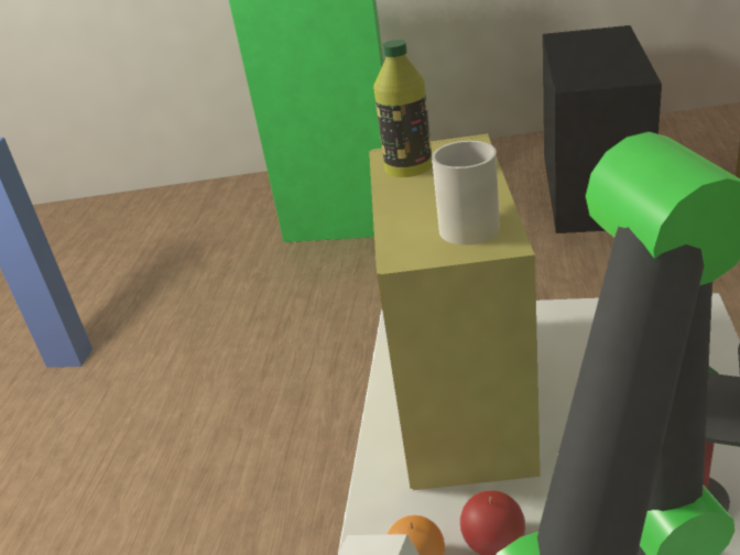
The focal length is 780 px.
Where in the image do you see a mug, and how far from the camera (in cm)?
(466, 192), 85.6 cm

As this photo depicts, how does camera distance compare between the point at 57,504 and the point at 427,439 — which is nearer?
the point at 427,439

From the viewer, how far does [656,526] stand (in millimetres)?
777

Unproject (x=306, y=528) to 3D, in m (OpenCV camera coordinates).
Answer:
(-0.178, 0.705, 2.194)

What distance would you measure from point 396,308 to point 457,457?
0.834ft

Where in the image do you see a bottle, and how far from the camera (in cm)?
(402, 113), 101.0 cm

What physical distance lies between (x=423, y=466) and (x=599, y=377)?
50.6 centimetres

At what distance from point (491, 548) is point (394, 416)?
30.4cm

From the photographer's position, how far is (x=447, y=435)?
3.287 feet

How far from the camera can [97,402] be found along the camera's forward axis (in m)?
2.784

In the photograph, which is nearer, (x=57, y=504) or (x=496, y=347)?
(x=496, y=347)

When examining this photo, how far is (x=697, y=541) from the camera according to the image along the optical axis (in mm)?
783

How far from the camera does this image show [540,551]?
1.807 ft

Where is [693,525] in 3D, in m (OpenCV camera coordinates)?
(0.316, 0.243, 0.767)

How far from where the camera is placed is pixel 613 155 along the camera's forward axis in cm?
62.9

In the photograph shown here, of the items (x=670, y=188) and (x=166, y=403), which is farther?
(x=166, y=403)

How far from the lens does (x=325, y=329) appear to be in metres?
2.966

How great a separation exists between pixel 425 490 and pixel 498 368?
0.733 ft

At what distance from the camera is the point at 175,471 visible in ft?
8.021
